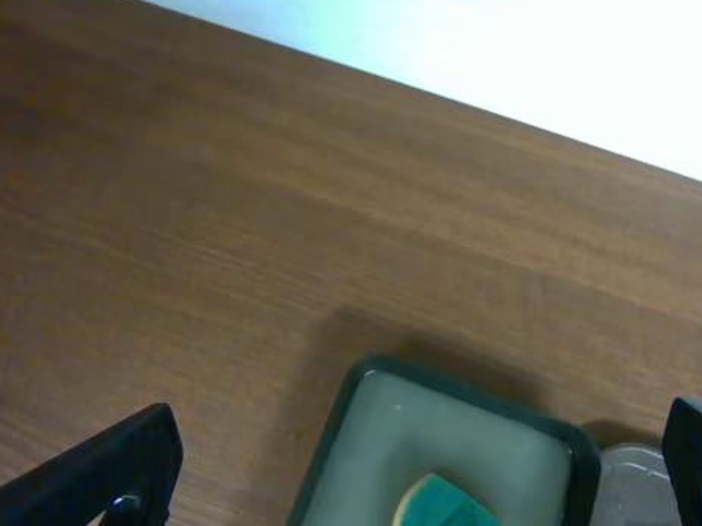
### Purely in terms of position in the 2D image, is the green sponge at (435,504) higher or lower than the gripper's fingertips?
lower

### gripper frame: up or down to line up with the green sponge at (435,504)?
down

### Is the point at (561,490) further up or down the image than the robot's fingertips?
down

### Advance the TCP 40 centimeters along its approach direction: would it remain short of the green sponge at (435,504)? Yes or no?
no

